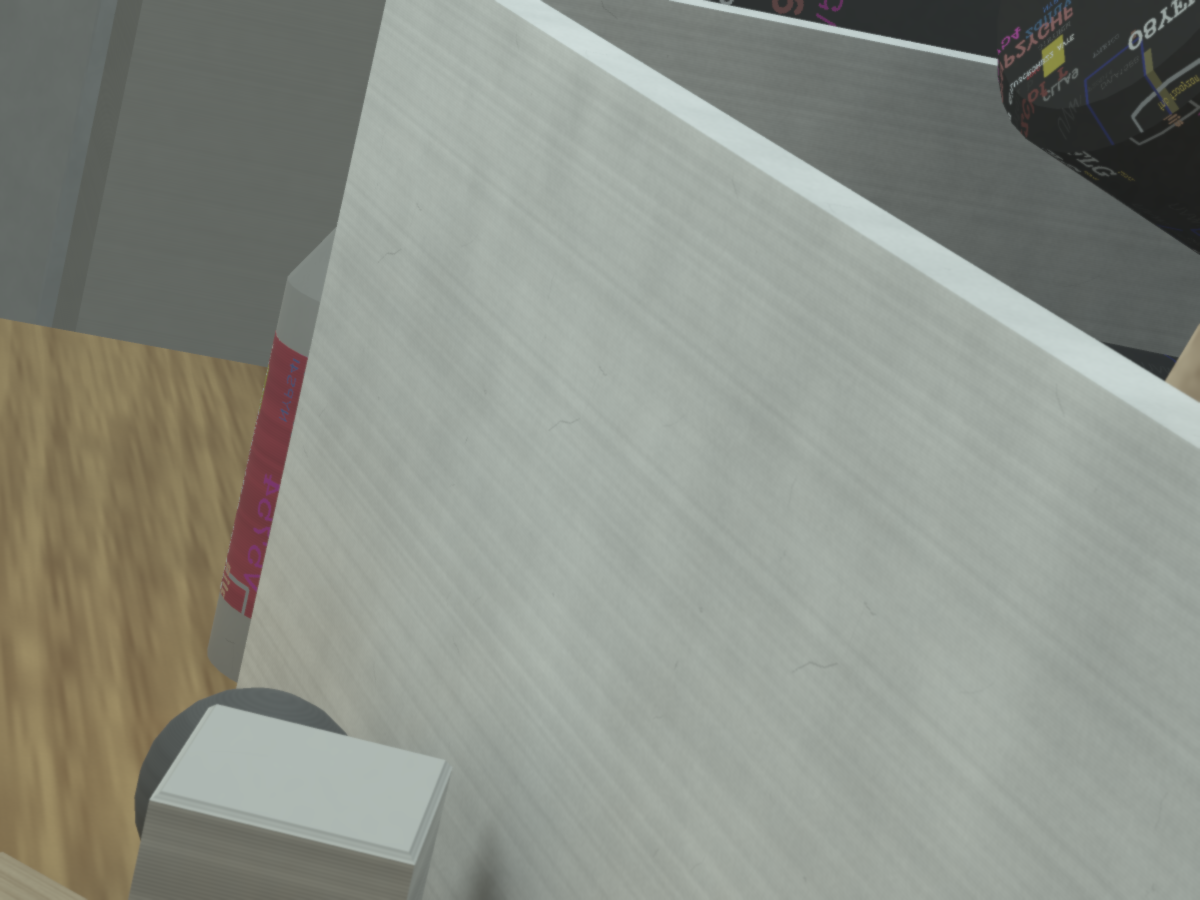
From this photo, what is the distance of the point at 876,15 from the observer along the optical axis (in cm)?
88.2

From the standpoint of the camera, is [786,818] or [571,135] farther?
[571,135]

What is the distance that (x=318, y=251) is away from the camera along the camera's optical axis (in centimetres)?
81.5

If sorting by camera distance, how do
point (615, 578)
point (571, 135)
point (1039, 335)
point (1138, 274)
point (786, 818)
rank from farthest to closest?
point (1138, 274) → point (571, 135) → point (615, 578) → point (786, 818) → point (1039, 335)

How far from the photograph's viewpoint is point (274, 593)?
776 mm

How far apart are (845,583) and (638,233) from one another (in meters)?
0.11

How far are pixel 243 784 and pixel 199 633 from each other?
0.882ft

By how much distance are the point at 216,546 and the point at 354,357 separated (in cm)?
19.1

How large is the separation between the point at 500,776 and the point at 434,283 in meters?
0.12

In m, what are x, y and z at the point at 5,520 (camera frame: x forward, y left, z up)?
(0.905, 0.144, -0.017)

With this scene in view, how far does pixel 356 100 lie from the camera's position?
2.55 m

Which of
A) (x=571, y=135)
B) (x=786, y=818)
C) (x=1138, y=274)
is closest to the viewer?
(x=786, y=818)

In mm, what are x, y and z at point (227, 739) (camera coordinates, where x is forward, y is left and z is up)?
(604, 60, -47)

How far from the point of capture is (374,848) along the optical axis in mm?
572

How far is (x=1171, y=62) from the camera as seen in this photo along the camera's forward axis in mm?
669

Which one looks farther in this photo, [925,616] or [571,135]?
[571,135]

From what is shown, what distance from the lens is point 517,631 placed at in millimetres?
627

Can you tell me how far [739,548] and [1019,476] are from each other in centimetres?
8.8

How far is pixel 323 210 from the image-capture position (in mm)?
2566

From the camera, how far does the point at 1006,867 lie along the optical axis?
44.7 centimetres

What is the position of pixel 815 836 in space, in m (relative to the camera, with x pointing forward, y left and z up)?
(0.500, -0.029, -0.052)

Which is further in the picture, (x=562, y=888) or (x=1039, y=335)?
(x=562, y=888)

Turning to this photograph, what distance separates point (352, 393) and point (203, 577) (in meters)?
0.17
